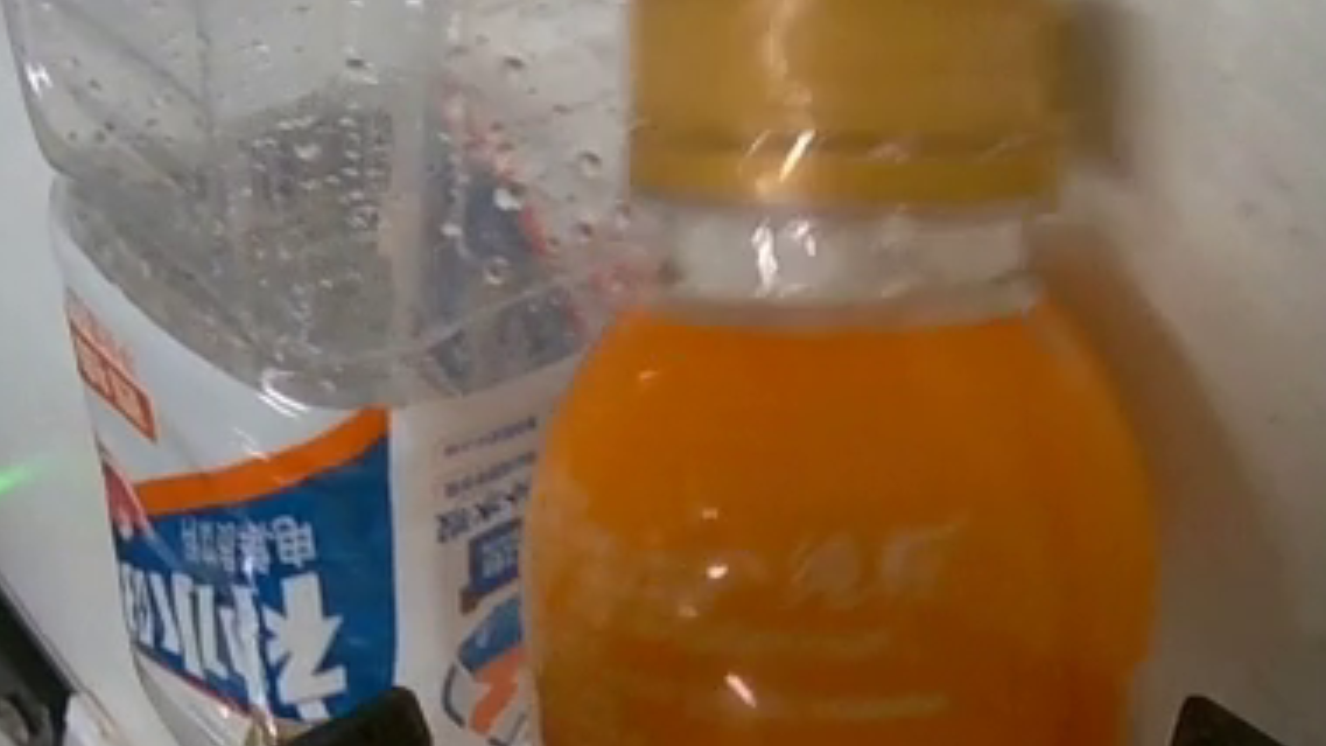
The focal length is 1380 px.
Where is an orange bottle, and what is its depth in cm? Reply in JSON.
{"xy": [841, 541], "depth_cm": 11.3}
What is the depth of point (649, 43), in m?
0.116
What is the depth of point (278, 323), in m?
0.143
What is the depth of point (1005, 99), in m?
0.110
